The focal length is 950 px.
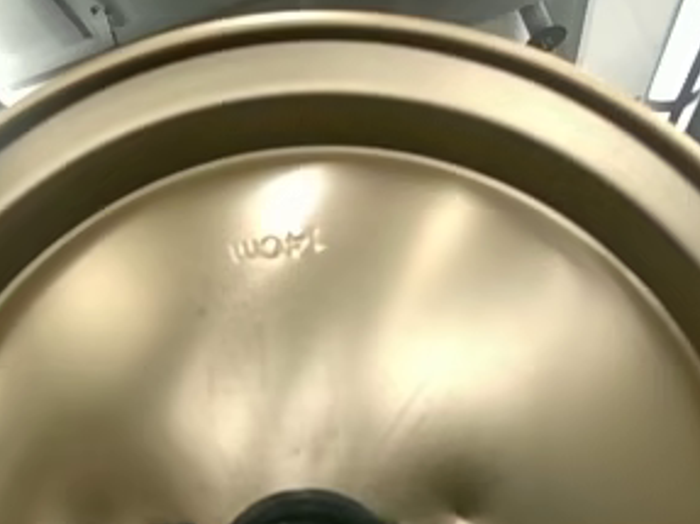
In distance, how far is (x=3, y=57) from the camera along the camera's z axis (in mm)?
2346

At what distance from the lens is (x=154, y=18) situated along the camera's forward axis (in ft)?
7.70

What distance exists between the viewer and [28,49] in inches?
92.05

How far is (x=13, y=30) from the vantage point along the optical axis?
2276 mm
